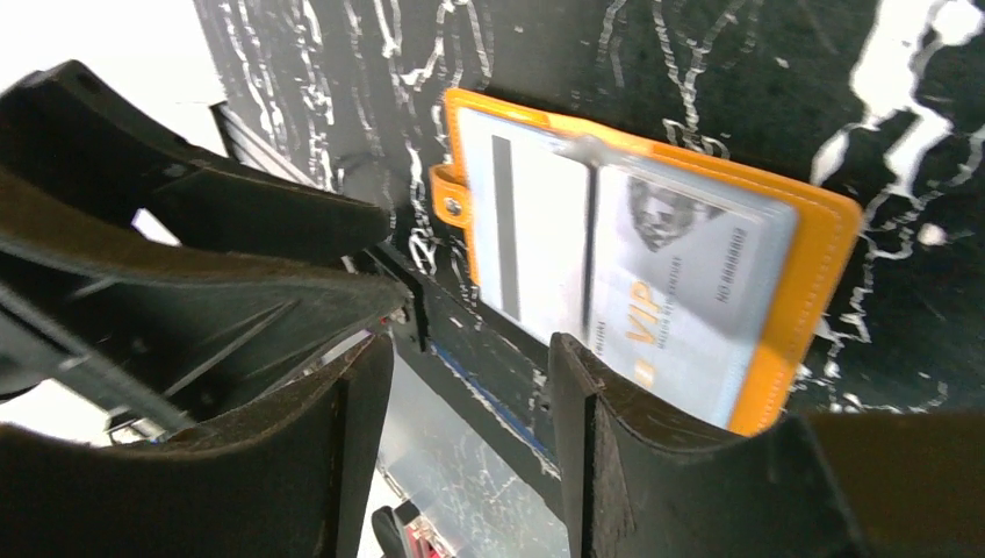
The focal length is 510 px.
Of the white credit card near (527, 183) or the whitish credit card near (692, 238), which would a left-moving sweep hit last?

The white credit card

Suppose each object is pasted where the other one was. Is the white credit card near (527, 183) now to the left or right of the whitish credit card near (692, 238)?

Right

